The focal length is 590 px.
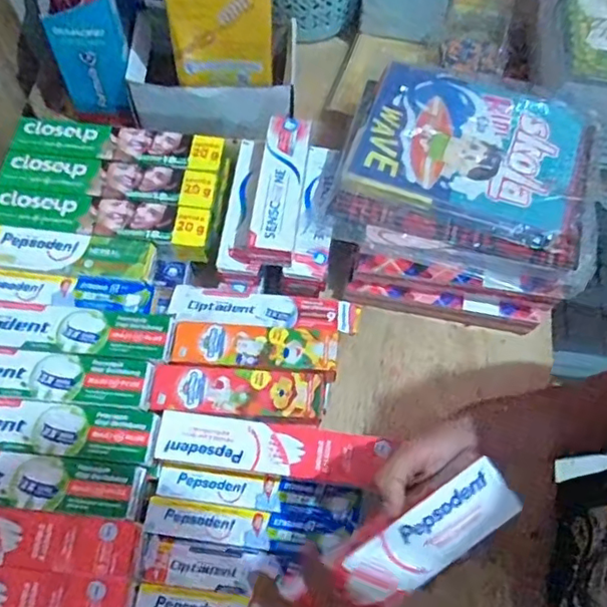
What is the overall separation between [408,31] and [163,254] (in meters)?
0.436

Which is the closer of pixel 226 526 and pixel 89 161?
pixel 226 526

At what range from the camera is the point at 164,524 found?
535 mm

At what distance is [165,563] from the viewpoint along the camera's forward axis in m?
0.522

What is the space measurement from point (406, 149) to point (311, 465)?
32.1 centimetres

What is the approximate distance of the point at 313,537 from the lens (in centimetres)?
53.1

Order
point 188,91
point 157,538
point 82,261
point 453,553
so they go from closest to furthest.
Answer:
point 453,553, point 157,538, point 82,261, point 188,91

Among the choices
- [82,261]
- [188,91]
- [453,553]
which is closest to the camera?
[453,553]

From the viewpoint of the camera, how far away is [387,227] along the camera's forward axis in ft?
1.918

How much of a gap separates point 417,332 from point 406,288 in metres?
0.058

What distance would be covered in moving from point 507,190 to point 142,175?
379mm

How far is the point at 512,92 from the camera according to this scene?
619 mm

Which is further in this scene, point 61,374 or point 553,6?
point 553,6

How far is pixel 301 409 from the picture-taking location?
548 millimetres

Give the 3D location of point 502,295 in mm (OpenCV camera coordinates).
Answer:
(207, -8, 605)

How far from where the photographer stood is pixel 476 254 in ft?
1.889

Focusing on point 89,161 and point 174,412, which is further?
point 89,161

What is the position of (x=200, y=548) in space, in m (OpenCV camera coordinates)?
(-0.094, 0.224, 0.528)

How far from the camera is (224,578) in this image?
51.7 centimetres

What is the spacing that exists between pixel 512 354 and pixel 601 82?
0.295 metres

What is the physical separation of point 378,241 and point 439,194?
74 millimetres

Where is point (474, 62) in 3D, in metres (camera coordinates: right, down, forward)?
(0.211, -0.295, 0.730)

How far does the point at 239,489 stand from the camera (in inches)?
21.60
